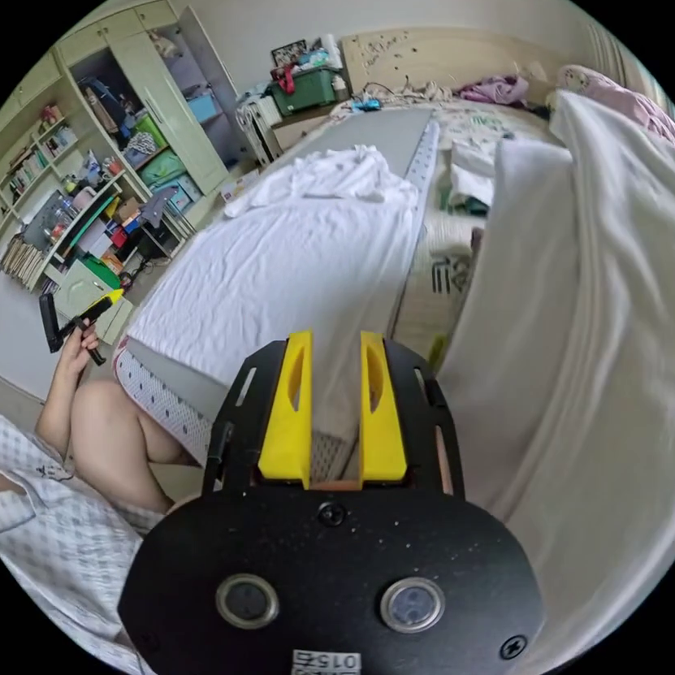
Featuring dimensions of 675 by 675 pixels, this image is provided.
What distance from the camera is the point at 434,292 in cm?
26.4

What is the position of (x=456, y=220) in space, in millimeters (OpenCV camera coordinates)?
(191, -187, 313)

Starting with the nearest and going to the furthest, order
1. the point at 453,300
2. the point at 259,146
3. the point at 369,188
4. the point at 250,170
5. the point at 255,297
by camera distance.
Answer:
1. the point at 453,300
2. the point at 255,297
3. the point at 369,188
4. the point at 259,146
5. the point at 250,170

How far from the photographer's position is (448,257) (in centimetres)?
28.2

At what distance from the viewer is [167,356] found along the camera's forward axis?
318 mm

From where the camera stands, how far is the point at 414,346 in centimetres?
24.1

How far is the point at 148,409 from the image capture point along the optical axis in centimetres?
30.6

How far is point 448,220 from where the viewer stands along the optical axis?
0.32m

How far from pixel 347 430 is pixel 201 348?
241 millimetres

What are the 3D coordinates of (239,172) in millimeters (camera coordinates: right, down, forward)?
(-1105, -1856, 2067)

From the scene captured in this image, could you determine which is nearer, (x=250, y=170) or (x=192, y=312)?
(x=192, y=312)

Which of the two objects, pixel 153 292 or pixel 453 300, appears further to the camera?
pixel 153 292

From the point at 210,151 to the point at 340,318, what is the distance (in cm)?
266.3

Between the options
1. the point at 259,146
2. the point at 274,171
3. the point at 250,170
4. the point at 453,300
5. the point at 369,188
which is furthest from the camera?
the point at 250,170

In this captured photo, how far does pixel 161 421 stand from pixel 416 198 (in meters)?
0.57

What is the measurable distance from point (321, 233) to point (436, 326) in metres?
0.24

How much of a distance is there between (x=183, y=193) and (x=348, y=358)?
2529 millimetres

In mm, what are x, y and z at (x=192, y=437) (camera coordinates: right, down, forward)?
(-196, 134, 257)

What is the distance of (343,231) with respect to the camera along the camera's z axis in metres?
0.35

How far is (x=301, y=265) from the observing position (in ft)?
1.09

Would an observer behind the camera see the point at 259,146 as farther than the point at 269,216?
Yes

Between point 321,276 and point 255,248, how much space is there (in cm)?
17.5

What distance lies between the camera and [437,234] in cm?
30.8
